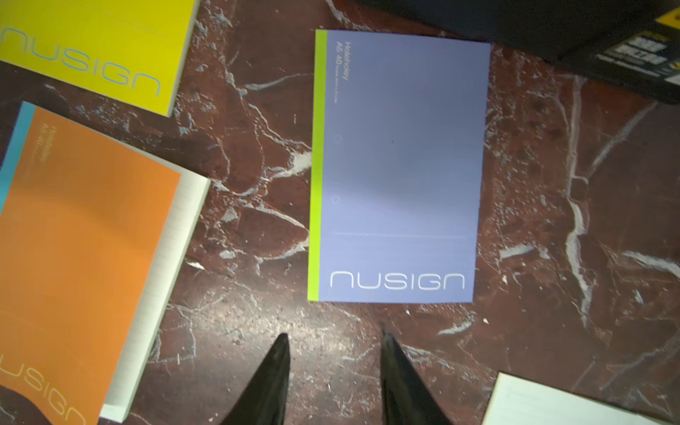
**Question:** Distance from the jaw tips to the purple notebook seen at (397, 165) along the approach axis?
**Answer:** ~14.2 centimeters

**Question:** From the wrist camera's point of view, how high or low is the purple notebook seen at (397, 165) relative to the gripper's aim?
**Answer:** 2.6 centimeters up

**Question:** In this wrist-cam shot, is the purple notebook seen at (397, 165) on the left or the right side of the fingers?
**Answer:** right

